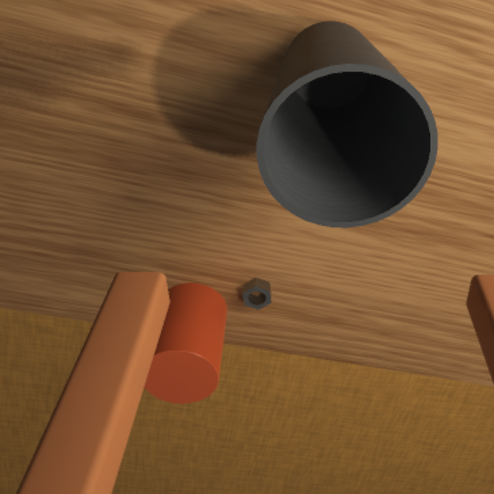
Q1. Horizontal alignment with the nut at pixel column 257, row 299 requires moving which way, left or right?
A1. Left

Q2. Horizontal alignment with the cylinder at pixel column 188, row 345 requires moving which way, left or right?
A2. Left

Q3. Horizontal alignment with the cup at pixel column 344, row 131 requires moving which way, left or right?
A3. Right

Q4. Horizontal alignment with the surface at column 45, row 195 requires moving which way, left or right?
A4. Left

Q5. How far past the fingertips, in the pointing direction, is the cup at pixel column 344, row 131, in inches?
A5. 7.4 inches

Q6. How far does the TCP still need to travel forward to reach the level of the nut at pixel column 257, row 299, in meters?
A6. 0.214 meters

